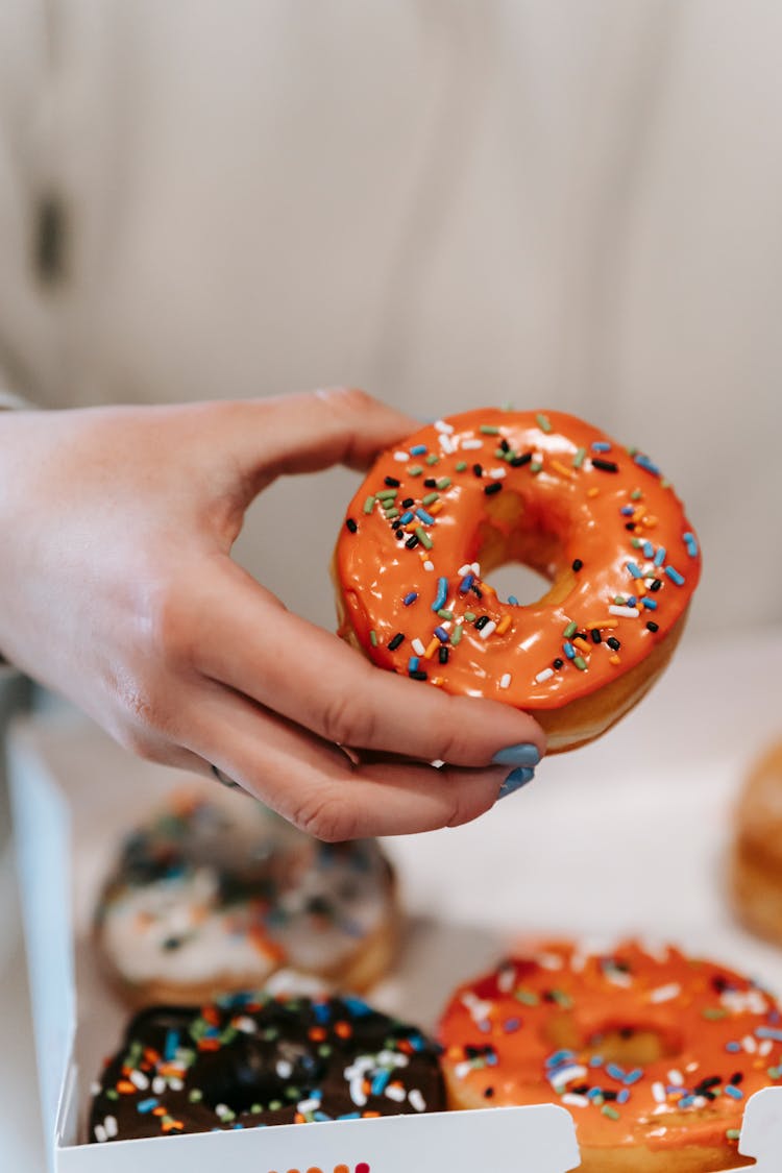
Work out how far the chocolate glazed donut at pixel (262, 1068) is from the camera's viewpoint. Somewhere near 47.9 centimetres.
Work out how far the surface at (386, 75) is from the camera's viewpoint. Somewhere near 53.3 centimetres.
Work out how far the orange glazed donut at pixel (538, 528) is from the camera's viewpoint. Somewhere near 46.0 centimetres.
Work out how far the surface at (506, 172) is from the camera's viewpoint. Somewhere near 55.0 centimetres.
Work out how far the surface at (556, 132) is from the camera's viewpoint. Somewhere near 54.8 centimetres.
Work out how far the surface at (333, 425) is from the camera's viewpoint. Somewhere near 45.4 centimetres.
